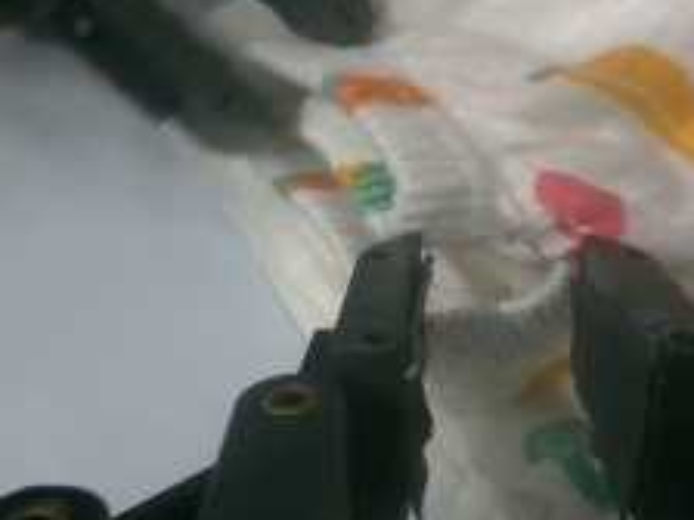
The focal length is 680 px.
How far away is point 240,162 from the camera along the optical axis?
0.158 metres

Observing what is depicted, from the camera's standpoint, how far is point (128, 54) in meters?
0.134

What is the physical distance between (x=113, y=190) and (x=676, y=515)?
0.535 ft

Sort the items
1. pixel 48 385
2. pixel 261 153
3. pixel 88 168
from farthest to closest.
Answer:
pixel 88 168 → pixel 48 385 → pixel 261 153

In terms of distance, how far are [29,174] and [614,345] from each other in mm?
182

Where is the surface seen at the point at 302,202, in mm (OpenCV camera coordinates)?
(-8, -11, 128)

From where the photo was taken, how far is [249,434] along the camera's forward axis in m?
0.065

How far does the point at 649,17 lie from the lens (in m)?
0.129

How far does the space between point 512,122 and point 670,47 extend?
0.142 feet

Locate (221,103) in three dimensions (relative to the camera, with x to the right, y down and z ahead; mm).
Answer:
(-25, -32, 142)

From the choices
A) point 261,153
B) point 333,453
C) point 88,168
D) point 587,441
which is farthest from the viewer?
point 88,168

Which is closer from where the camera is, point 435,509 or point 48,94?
point 435,509

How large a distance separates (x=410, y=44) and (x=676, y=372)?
9.7cm

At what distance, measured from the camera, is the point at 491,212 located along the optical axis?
10.1 cm

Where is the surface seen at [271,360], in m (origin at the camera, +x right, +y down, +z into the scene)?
(-0.016, 0.022, 0.149)

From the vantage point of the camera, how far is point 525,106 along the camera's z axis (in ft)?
0.368

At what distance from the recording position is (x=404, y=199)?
0.101m

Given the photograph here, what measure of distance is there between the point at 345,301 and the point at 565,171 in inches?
1.74

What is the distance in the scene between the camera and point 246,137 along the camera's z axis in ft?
0.464

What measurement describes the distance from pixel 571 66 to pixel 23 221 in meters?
0.155

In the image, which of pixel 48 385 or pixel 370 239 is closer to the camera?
pixel 370 239

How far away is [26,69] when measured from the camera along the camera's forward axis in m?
0.231

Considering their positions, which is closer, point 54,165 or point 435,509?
point 435,509
